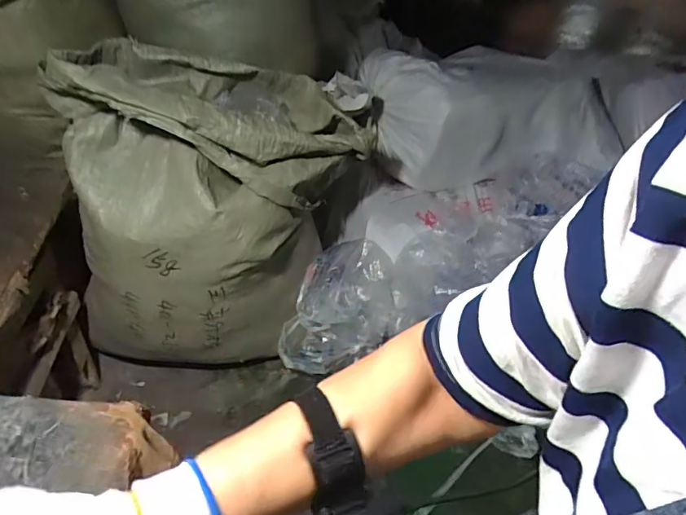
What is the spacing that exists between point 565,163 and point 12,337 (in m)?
1.375

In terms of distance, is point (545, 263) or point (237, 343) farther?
point (237, 343)

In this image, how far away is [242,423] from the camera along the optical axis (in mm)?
1108

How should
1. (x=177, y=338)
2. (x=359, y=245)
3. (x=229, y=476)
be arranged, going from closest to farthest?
(x=229, y=476) < (x=177, y=338) < (x=359, y=245)

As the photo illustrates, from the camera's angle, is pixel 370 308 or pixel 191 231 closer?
pixel 191 231

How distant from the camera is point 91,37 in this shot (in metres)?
1.016

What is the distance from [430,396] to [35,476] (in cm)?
35.4

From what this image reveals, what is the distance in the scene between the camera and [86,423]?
461 mm

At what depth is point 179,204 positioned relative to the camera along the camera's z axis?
0.879 meters

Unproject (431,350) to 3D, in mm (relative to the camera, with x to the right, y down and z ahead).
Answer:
(63, 67, 343)

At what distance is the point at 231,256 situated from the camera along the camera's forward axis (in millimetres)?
891

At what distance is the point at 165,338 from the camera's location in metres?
1.018

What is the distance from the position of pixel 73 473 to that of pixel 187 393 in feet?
2.471

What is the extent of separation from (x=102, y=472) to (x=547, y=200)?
120.7 centimetres

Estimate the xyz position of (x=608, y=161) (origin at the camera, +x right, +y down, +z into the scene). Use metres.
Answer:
(0.752, -0.272, 1.365)

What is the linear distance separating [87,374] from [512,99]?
4.365 ft

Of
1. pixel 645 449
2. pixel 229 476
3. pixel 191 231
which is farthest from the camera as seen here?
pixel 191 231

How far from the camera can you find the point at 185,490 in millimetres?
297

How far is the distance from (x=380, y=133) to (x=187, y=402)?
0.890 meters

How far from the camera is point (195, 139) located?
836mm

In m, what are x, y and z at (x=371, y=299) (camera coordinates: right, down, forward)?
(0.072, 0.104, 1.192)

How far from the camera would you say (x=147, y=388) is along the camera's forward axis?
1156 mm
